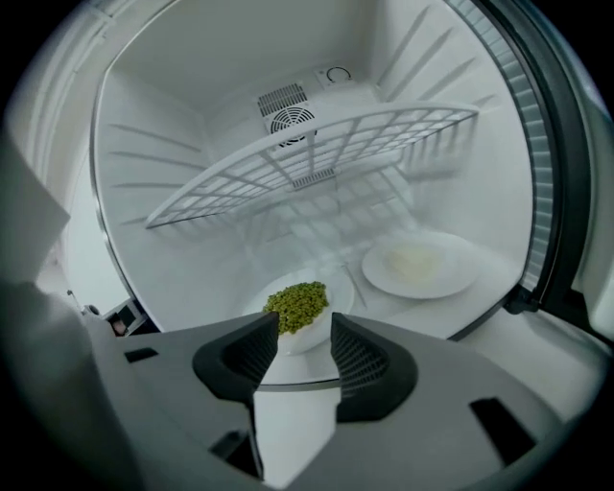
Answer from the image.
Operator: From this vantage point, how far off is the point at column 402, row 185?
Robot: The z-distance from the camera to the point at column 402, row 185 is 0.237 meters.
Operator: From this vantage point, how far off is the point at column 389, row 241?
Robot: The z-distance from the camera to the point at column 389, row 241 is 0.244 meters.
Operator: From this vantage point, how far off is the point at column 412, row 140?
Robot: The z-distance from the camera to the point at column 412, row 140 is 0.160 meters.
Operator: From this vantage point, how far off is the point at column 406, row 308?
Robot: The z-distance from the camera to the point at column 406, row 308 is 0.117 meters.
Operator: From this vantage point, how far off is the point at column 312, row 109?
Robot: The z-distance from the camera to the point at column 312, row 109 is 0.202 meters.
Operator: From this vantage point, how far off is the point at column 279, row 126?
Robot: The z-distance from the camera to the point at column 279, row 126 is 0.209 meters.
